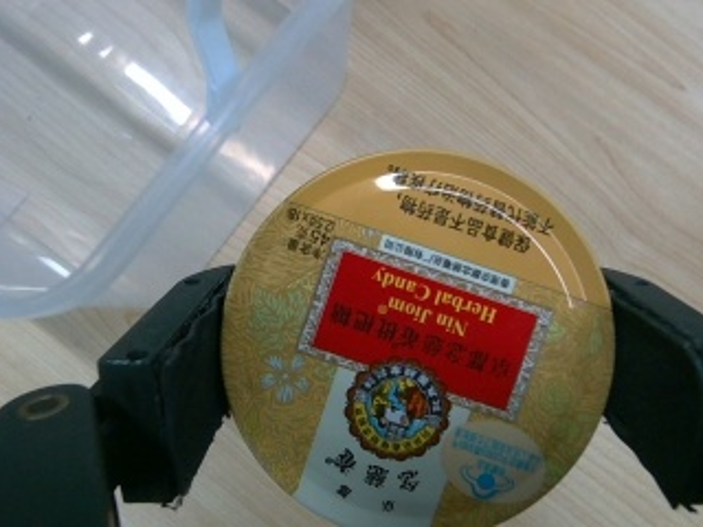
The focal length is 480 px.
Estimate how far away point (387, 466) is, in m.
0.080
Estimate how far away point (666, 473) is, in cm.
7.2
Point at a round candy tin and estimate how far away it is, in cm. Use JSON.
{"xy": [418, 337], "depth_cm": 7.8}
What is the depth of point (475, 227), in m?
0.078
